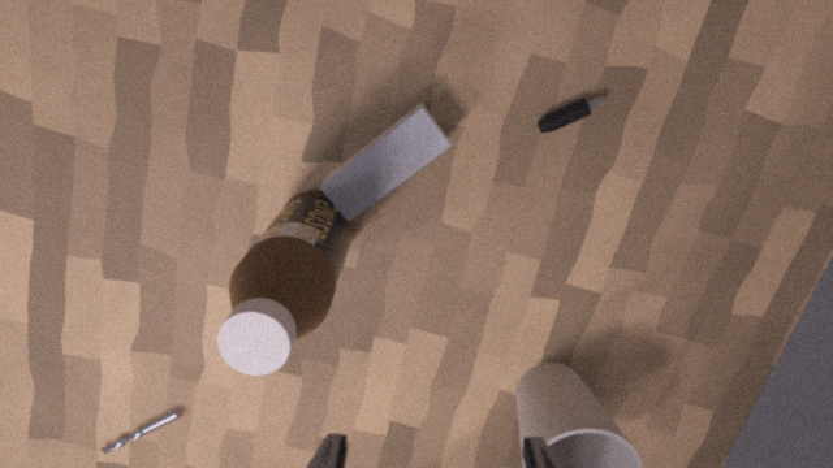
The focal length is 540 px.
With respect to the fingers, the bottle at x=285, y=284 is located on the left.
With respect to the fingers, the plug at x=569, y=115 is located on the right.
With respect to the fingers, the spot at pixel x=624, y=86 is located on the right.
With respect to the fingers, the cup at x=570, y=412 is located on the right.
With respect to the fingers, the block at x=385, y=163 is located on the left.
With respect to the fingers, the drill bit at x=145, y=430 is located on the left.
